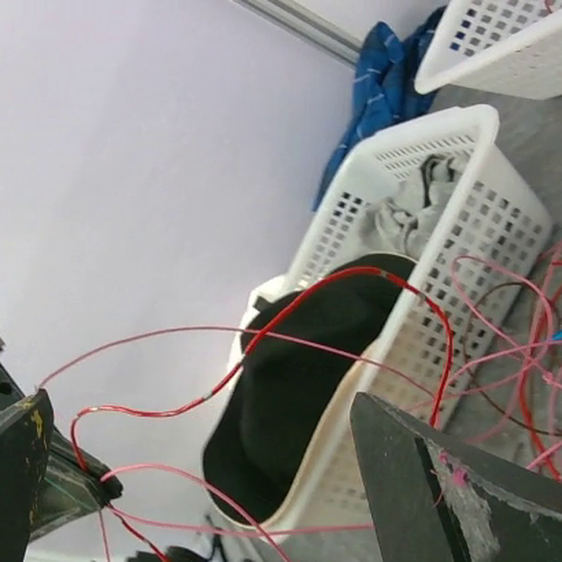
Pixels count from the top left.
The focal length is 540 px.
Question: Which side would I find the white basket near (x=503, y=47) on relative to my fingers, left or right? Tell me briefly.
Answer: Easy: right.

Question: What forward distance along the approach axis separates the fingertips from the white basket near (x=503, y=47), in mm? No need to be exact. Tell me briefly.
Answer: 282 mm from the fingertips.

